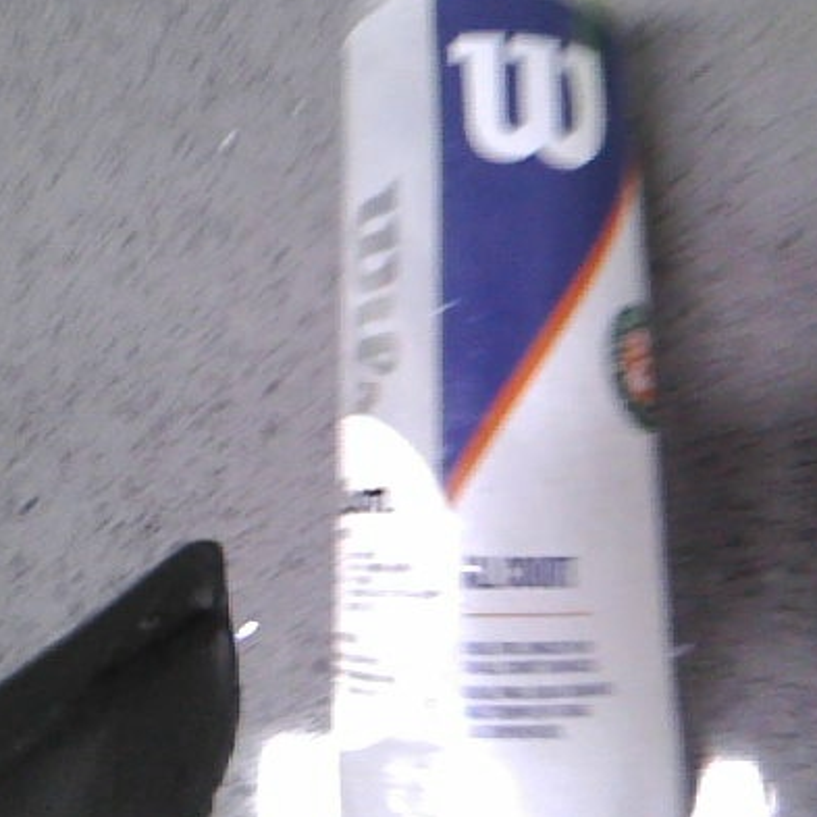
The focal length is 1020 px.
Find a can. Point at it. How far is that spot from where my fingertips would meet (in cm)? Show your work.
Where the fingertips would meet: at (564, 604), depth ~ 11.7 cm
Can: at (506, 716), depth ~ 20.3 cm
Ahead = object depth - fingertip depth = 20.3 - 11.7 = 8.6 cm
Right of the fingertips ~ -0.9 cm
Down from the fingertips ~ 4.6 cm
Straight-line distance = sqrt(ahead**2 + right**2 + down**2) = sqrt(8.6**2 + (-0.9)**2 + 4.6**2) = 9.8 cm
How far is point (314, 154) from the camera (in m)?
0.324
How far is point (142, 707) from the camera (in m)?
0.090
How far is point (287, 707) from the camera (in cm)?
28.3
